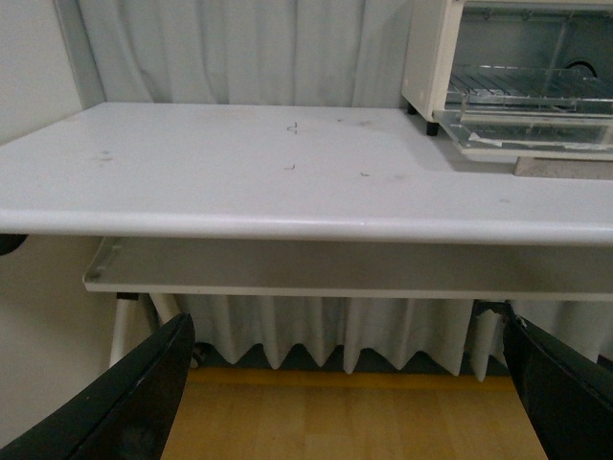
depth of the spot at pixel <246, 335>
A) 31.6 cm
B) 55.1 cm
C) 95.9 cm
C
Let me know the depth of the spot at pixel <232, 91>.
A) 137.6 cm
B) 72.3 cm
B
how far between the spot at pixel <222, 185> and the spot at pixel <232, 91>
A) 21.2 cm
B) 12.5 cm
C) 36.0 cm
C
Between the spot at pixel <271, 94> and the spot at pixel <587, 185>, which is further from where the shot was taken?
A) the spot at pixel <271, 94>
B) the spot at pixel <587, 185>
A
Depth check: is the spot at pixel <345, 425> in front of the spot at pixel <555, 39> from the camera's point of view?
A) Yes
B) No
B
